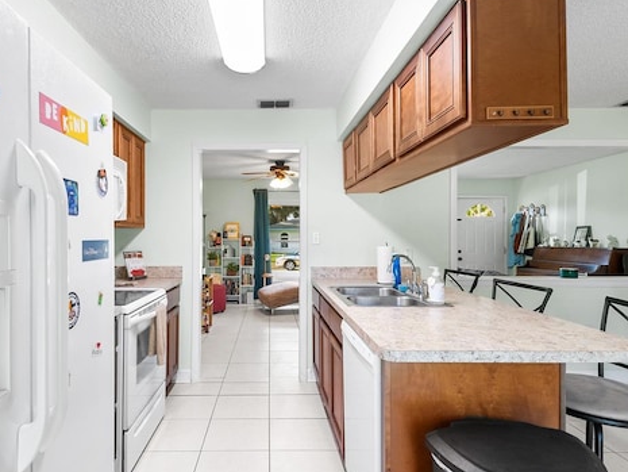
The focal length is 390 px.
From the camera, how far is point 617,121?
12.7ft

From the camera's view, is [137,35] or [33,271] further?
[137,35]

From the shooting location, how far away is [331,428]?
2.59 m

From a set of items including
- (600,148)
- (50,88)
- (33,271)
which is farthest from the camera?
(600,148)

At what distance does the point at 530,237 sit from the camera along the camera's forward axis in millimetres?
7251

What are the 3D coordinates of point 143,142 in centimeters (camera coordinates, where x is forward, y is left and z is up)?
(338, 155, 85)

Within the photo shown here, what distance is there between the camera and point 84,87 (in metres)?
1.22

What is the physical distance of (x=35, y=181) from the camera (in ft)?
2.69

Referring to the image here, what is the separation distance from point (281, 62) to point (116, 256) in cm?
219

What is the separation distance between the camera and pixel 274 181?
19.3ft

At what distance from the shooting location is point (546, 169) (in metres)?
7.20

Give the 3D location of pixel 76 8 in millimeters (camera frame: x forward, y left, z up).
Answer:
(1881, 1236, 1178)

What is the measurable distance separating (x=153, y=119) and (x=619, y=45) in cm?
346

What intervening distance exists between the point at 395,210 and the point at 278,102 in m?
1.43

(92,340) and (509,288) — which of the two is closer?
(92,340)

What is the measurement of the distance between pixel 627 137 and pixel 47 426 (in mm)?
4771

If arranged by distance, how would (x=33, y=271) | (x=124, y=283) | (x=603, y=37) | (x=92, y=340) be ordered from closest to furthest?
1. (x=33, y=271)
2. (x=92, y=340)
3. (x=603, y=37)
4. (x=124, y=283)

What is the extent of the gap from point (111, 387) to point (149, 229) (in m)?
2.22

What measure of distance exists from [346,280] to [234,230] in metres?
4.53

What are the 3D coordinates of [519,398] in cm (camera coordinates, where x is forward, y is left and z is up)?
(149, -72, -57)

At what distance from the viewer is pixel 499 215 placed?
815cm

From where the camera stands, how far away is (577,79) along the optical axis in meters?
3.12

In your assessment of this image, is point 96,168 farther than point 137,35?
No
